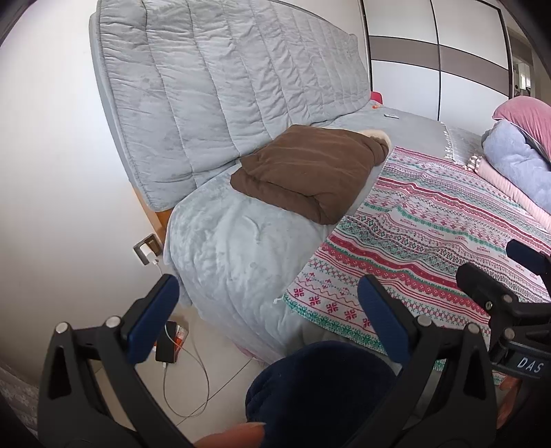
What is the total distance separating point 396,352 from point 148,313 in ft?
0.353

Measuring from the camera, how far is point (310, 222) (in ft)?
1.336

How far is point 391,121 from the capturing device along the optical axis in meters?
0.956

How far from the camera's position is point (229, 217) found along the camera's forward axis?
432mm

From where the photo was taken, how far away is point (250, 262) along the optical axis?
0.352 metres

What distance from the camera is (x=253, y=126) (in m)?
0.572

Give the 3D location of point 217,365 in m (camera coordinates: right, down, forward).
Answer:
(-0.162, 0.460, 0.559)

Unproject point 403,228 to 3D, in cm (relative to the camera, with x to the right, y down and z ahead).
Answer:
(27.4, 1.2, 36.7)

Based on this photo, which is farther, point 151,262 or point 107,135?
point 151,262

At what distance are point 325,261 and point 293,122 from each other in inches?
21.65

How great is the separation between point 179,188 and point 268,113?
367 millimetres

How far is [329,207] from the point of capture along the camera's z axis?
0.389 m

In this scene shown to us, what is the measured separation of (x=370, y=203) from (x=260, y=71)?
50.9 centimetres

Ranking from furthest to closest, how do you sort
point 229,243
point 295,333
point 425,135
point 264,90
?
point 425,135 > point 264,90 > point 229,243 > point 295,333

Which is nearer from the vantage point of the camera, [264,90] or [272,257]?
[272,257]

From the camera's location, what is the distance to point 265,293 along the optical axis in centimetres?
31.1

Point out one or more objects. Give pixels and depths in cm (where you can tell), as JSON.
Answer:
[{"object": "wall socket", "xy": [148, 248], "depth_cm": 59.2}, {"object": "dark navy knee", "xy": [320, 386]}, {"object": "grey plush bedcover", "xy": [234, 247], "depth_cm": 37.8}]

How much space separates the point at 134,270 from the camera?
622 millimetres
